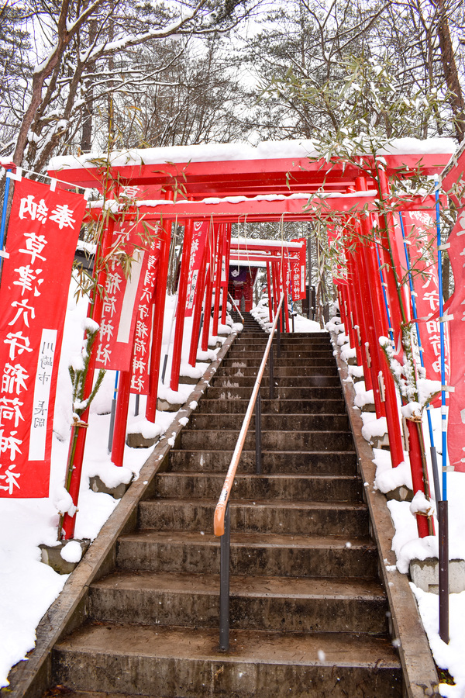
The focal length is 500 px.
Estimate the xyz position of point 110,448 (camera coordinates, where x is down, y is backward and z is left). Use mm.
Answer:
(1127, -5609, 1381)

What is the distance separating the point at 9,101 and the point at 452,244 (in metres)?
8.98

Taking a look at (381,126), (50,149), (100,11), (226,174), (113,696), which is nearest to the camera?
(113,696)

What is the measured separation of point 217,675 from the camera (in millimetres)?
3100

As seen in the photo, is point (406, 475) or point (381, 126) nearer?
point (406, 475)

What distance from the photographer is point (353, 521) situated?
4.43 metres

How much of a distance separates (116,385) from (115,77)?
6619 millimetres

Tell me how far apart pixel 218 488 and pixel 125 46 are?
6605 mm

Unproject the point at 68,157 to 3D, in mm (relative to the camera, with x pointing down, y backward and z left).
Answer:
(-2038, -5289, 1748)

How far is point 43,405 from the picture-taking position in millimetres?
3668

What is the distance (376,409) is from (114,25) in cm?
845

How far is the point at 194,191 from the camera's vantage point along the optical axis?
19.7ft

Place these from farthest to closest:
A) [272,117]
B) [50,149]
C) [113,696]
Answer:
1. [272,117]
2. [50,149]
3. [113,696]

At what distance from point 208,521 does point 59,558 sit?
1348 millimetres

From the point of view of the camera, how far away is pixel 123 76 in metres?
9.46

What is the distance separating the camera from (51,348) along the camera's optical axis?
12.3 feet

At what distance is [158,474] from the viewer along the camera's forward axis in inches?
207

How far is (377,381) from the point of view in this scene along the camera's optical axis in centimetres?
542

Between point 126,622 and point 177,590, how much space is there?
0.46 metres

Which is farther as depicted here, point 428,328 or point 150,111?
point 150,111

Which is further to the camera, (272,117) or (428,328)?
(272,117)

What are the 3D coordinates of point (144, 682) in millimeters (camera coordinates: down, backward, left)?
(2146, -3197, 567)

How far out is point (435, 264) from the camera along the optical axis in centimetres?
377
